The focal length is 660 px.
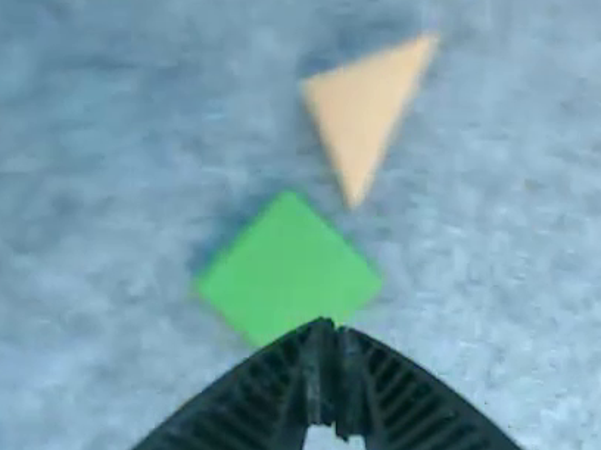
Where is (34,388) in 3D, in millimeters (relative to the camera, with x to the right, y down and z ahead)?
(-68, 42, 182)

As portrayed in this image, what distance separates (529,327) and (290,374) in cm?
9.6

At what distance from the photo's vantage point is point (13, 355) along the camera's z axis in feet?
0.591

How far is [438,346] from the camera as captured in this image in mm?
180

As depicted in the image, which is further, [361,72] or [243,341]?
[243,341]

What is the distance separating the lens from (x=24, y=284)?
0.578ft

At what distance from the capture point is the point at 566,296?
178 millimetres

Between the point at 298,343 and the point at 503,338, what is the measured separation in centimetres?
8.7

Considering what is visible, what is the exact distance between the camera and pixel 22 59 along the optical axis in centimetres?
16.5

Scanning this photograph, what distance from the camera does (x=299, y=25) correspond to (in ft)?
0.535

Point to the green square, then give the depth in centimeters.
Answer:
[287, 268], 16.7 centimeters

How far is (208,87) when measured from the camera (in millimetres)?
166

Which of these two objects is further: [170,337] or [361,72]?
[170,337]

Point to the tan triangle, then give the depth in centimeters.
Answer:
[363,105], 15.6 centimeters

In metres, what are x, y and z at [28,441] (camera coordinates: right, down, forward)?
(-0.070, 0.057, 0.185)

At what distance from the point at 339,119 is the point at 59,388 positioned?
101 millimetres

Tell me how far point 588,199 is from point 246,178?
0.091 m

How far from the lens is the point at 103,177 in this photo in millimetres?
170
